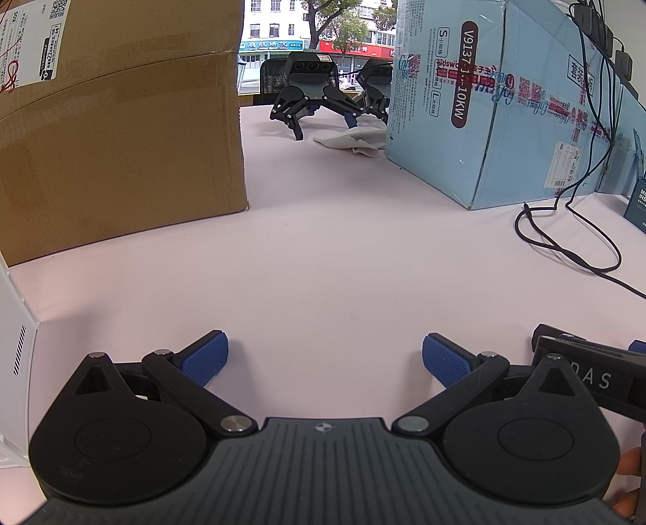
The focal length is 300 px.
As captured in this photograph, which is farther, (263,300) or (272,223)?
(272,223)

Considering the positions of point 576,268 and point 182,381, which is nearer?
point 182,381

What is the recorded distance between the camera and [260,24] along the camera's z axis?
277.0 centimetres

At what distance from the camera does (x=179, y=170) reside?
21.5 centimetres

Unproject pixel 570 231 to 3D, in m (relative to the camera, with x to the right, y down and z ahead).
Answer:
(0.311, -0.040, 0.287)

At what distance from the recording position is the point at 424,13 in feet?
0.794

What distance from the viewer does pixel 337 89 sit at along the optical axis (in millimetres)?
525

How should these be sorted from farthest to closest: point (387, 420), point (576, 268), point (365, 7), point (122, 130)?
point (365, 7), point (576, 268), point (122, 130), point (387, 420)

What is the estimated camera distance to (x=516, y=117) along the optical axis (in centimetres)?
24.3

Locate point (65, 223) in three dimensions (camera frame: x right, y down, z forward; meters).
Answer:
(-0.229, -0.035, 0.193)

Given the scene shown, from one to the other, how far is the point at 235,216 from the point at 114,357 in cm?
16.2

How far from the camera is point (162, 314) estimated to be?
0.165 metres

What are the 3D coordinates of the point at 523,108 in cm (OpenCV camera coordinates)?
(21.3, -16.5, 24.0)

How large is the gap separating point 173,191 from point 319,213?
5.14 inches

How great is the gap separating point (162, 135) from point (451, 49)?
11.24 inches

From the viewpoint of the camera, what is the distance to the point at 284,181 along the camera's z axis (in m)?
0.327

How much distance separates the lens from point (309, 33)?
296.3 centimetres

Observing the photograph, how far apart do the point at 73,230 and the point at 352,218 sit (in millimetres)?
259

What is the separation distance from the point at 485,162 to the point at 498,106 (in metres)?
0.061

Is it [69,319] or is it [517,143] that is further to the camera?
[517,143]

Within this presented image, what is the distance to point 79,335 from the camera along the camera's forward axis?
14.1 centimetres

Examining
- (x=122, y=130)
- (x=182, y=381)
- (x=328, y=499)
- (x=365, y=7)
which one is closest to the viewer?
(x=328, y=499)

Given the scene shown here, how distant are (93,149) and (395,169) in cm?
34.4
